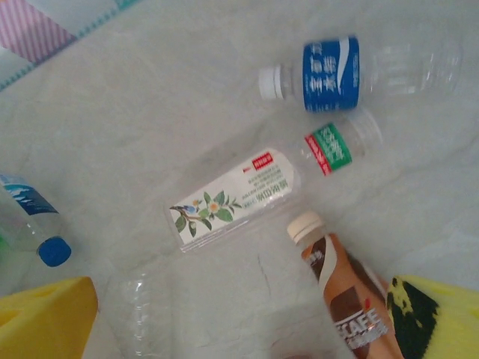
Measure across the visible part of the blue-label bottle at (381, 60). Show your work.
Actual span ≈ 18.8 cm
Edge pixels: (260, 70), (461, 54)
Span in the image = sqrt((461 - 260)^2 + (70 - 54)^2) = 202 px
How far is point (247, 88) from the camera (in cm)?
33.4
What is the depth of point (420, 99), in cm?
27.7
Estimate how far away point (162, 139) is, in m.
0.36
